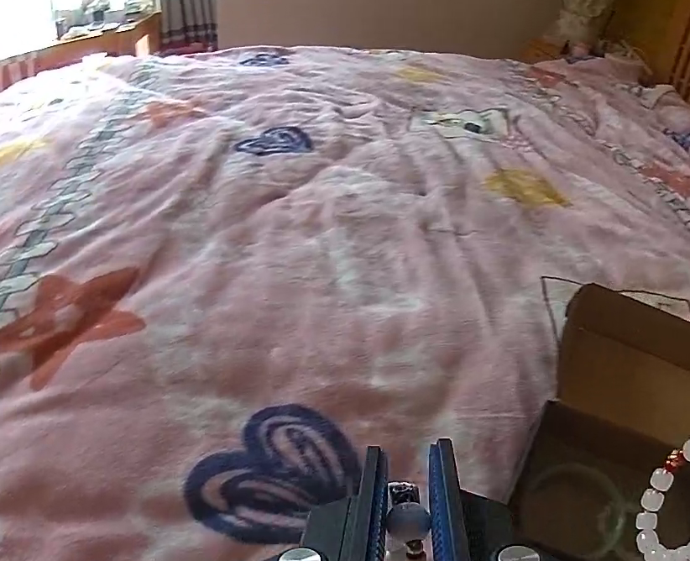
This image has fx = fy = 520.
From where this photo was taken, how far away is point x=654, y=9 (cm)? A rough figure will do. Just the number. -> 140
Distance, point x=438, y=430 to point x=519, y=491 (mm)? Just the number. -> 77
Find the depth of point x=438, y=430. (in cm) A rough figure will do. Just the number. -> 36
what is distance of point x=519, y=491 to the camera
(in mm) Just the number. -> 301
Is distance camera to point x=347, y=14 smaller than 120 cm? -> No
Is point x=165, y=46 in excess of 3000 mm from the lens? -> No
